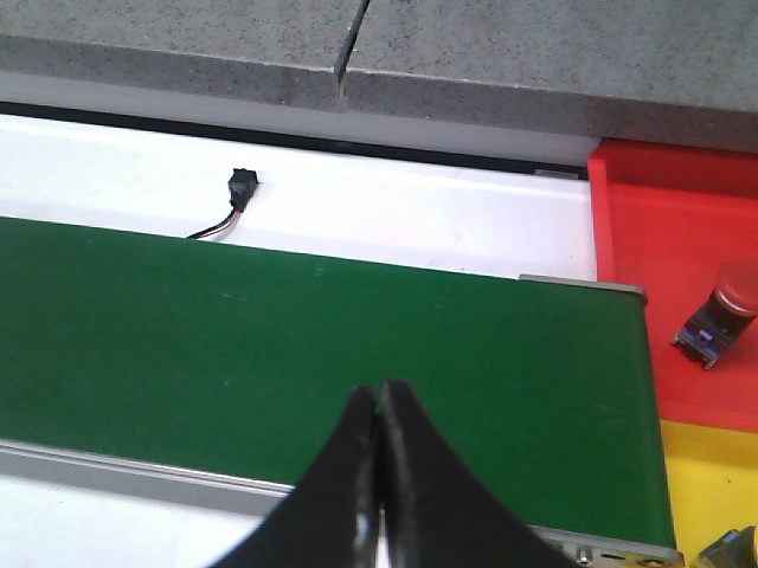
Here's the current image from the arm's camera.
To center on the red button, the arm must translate right.
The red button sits 14.2 inches from the camera.
